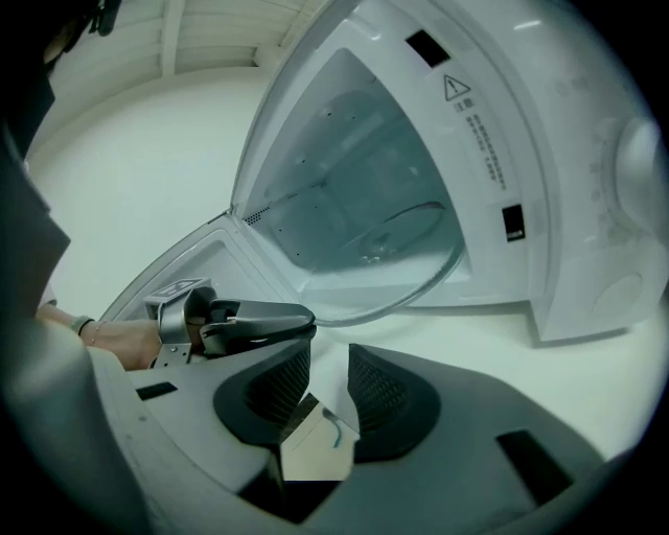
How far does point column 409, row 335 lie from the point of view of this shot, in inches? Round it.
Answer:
6 in or so.
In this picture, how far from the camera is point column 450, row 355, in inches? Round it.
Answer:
About 4 in.
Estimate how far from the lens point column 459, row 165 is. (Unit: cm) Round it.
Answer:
That's 6 cm.
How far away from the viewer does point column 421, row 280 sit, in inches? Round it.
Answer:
Looks like 5 in.
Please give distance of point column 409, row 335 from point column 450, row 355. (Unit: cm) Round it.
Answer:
Best guess: 5 cm.
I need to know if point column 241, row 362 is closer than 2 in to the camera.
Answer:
No.
